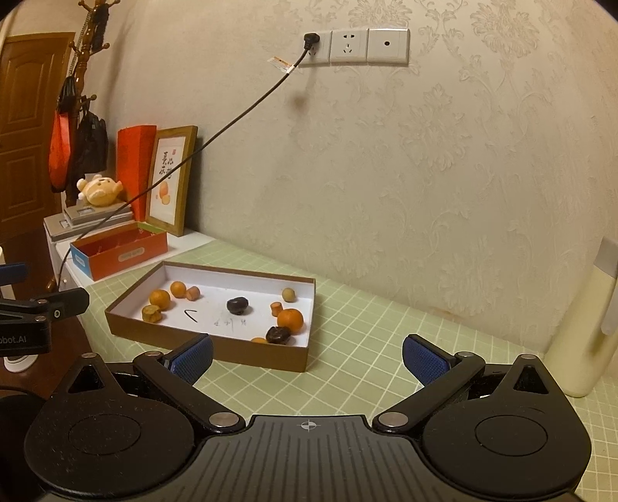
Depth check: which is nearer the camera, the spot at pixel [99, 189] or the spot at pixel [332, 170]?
the spot at pixel [332, 170]
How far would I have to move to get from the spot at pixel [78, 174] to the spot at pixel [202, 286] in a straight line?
around 113.5 centimeters
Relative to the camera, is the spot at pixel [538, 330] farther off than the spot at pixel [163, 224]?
no
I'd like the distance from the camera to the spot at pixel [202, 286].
around 57.1 centimeters
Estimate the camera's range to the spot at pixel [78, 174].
around 104.6 centimeters
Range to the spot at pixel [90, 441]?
around 3.9 centimeters
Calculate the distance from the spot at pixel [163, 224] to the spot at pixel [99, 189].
around 34.1 centimeters
